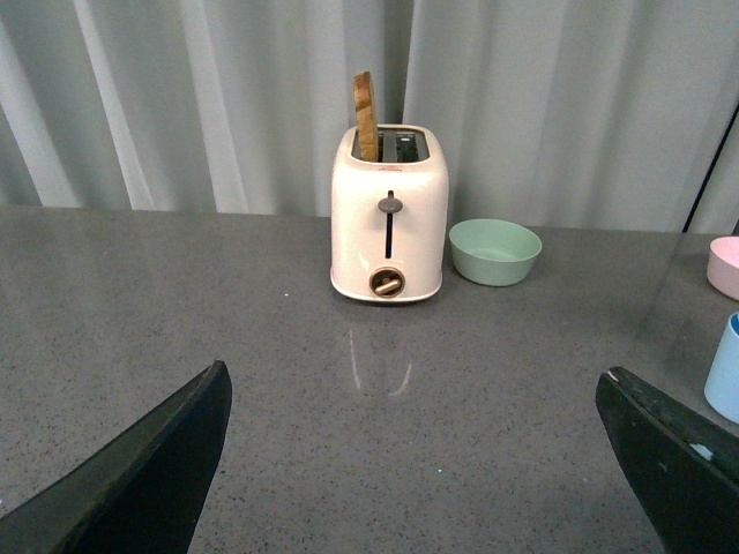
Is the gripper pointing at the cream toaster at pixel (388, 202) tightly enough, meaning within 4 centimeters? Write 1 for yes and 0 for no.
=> 0
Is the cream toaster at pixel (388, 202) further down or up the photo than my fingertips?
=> In the photo, the cream toaster at pixel (388, 202) appears further up.
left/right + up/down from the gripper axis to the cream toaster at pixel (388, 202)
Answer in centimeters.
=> Shift 1.1 centimeters right and 8.9 centimeters down.
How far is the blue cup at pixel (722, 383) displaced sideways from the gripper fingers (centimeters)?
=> About 30.9 centimeters right, I think.
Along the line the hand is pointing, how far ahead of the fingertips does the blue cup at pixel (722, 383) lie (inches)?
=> About 9.2 inches.
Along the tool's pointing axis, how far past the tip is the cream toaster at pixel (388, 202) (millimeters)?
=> Around 356 millimeters to go.
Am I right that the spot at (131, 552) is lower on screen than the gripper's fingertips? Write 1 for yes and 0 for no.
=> 1.
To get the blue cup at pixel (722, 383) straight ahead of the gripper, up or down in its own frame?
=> The gripper should go down.
